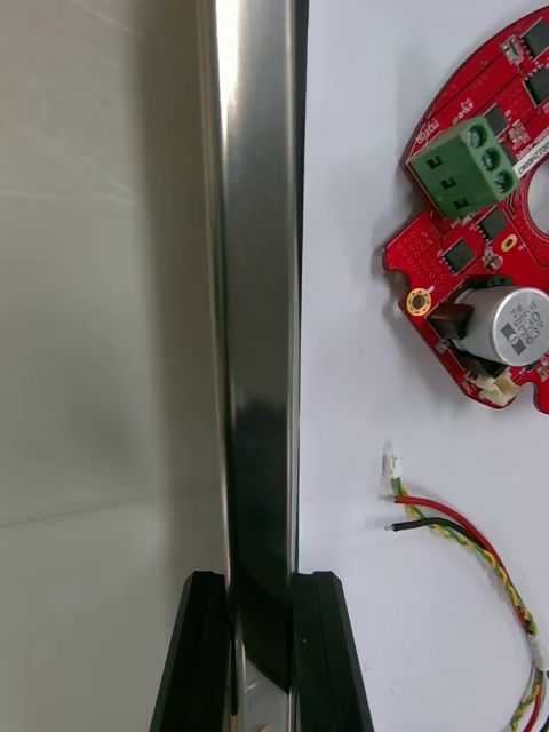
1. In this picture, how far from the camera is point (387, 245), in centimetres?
11.0
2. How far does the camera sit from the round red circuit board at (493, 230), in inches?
4.6
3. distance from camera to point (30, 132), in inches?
3.2
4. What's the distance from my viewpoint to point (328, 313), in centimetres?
11.2
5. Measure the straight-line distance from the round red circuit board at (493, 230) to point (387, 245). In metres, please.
0.031
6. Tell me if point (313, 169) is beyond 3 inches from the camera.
yes
